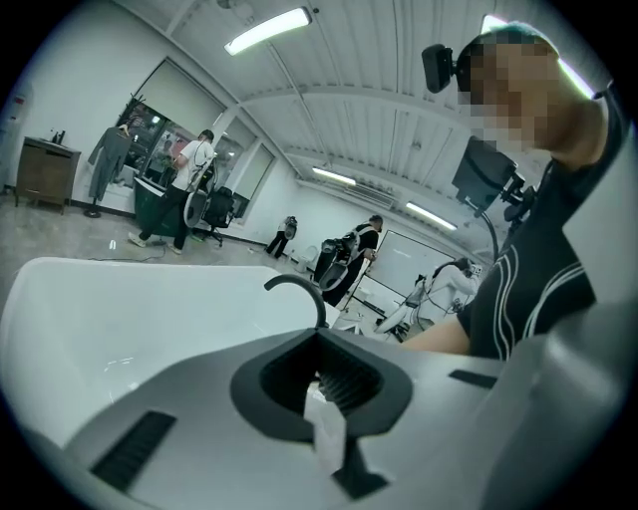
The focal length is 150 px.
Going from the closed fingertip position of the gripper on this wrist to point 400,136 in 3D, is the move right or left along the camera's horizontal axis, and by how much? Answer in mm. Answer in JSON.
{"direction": "right", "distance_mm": 1152}

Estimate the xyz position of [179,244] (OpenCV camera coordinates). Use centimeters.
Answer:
(-190.2, -13.7, 166.2)

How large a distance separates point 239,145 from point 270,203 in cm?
170.4

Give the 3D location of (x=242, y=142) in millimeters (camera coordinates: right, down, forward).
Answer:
(-1606, -2429, 2627)

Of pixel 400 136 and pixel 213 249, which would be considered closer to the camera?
pixel 400 136

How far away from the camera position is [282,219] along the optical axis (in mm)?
4679

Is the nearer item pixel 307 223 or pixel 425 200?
pixel 425 200

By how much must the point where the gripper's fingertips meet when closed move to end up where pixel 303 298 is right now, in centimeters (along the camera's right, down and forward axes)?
(-10.6, 27.4, 97.5)

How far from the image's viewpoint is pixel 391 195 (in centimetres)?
312.6

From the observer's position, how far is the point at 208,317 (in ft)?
2.46

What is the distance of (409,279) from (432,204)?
1.83 meters

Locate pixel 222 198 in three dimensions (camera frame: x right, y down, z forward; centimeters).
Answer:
(-191.4, -113.8, 267.2)

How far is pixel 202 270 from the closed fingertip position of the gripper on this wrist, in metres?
0.82

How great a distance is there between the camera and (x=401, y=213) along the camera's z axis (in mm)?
3659

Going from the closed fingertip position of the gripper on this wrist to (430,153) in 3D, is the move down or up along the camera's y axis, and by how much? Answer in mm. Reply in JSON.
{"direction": "up", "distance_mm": 1463}

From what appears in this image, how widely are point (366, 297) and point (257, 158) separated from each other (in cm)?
424.0

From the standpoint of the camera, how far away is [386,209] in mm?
3530

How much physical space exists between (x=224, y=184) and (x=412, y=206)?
3.98 metres

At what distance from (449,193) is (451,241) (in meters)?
1.60

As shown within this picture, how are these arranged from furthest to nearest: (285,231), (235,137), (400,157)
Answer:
(285,231) > (235,137) > (400,157)

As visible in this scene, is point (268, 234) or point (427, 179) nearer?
point (427, 179)

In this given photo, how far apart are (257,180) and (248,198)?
51.9cm

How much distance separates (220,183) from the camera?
2802mm

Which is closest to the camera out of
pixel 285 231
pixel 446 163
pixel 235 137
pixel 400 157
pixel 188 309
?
pixel 188 309

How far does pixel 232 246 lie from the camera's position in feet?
9.76

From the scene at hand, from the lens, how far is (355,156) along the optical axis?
8.585 feet

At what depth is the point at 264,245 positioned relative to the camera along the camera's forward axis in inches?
173.63
